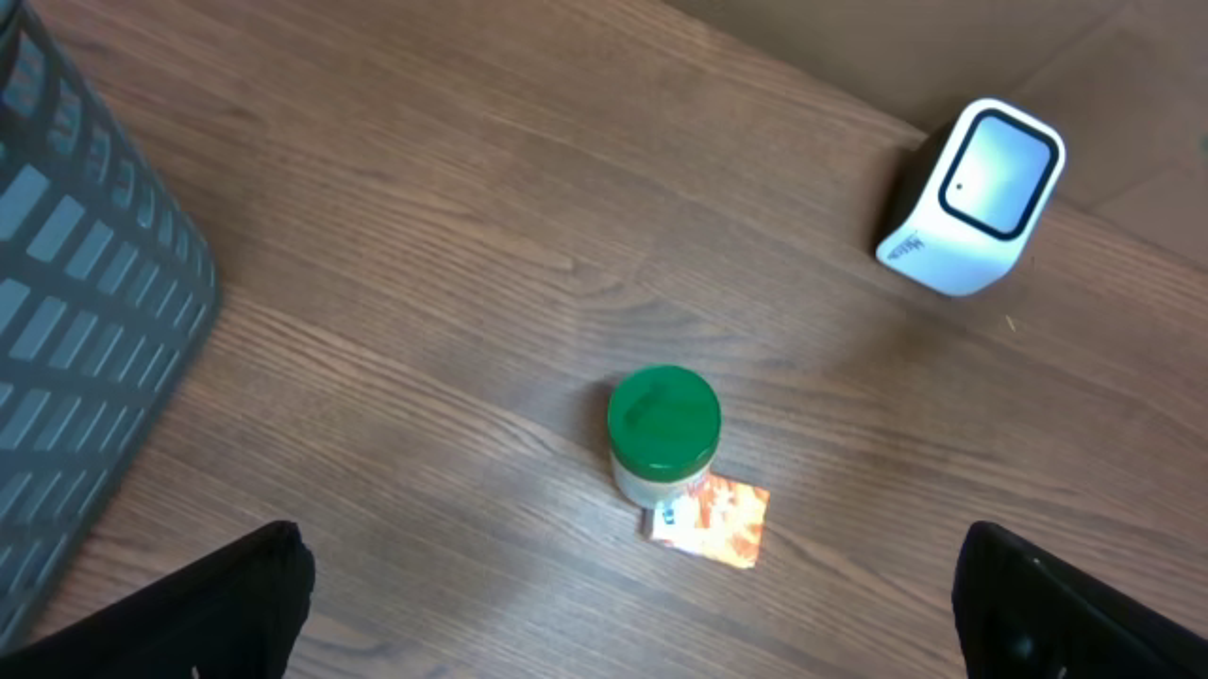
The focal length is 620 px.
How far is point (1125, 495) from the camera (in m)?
0.495
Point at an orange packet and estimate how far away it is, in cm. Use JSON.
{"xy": [706, 521], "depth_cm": 40.4}
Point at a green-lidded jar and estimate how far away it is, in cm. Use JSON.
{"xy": [665, 406], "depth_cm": 35.5}
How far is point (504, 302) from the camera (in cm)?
44.3
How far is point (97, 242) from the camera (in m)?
0.249
